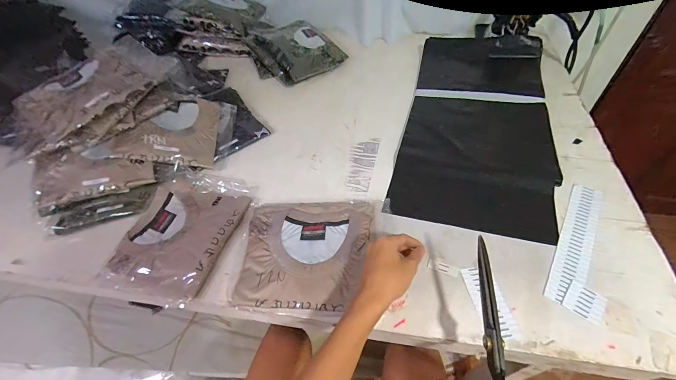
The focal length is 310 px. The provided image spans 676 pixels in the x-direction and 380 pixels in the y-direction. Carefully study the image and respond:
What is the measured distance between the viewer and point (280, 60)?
807 millimetres

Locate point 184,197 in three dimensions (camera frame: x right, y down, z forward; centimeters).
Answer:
(-29.3, 1.4, 58.9)

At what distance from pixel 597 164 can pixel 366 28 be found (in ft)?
2.21

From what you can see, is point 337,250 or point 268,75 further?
point 268,75

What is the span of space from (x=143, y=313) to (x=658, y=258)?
3.216 feet

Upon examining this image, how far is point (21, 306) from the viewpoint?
78.4 cm

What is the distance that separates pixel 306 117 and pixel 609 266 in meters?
0.62

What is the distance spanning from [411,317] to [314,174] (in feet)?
1.06

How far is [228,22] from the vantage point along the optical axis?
34.51 inches

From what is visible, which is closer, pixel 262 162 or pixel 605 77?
pixel 262 162

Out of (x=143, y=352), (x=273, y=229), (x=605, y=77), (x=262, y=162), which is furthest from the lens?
(x=605, y=77)

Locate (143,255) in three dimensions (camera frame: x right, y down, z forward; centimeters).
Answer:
(-32.4, 11.0, 51.5)

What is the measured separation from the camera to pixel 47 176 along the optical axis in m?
0.57

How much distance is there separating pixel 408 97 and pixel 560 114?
32.0 centimetres

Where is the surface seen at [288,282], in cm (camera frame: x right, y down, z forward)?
(-7.3, 13.6, 45.2)

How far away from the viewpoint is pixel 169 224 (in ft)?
1.83

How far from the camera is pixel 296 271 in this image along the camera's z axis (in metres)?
0.46

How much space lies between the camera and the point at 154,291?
0.48 m

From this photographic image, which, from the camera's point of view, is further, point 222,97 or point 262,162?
point 222,97

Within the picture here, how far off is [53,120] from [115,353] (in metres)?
0.53

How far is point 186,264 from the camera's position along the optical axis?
1.612ft

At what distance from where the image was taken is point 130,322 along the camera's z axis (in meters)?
0.72

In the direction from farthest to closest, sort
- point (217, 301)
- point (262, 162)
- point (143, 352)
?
1. point (143, 352)
2. point (262, 162)
3. point (217, 301)
